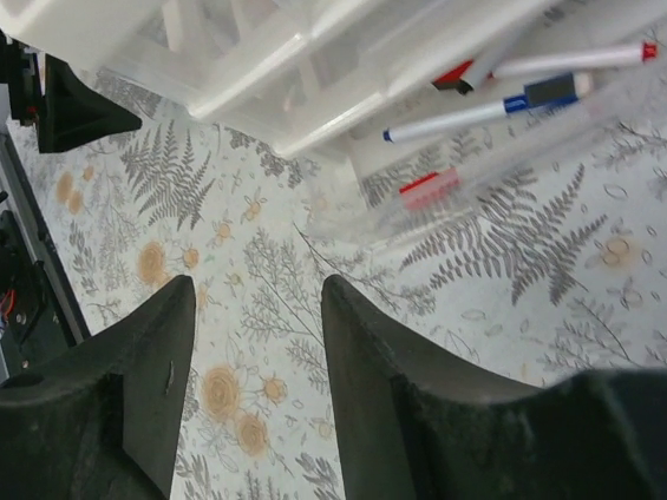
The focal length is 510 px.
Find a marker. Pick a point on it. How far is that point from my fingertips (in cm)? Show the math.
Where the fingertips would meet: pixel (257, 285), depth ≈ 14.9 cm
Marker: pixel (555, 92), depth ≈ 25.2 cm
Forward = object depth − fingertip depth = 25.2 − 14.9 = 10.3 cm
Right of the fingertips ≈ 14.8 cm
Down from the fingertips ≈ -8.3 cm
Straight-line distance = √(forward² + right² + down²) = √(10.3² + 14.8² + (-8.3)²) = 19.8 cm
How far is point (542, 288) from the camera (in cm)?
25.8
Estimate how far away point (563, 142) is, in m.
0.264
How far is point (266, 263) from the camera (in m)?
0.385
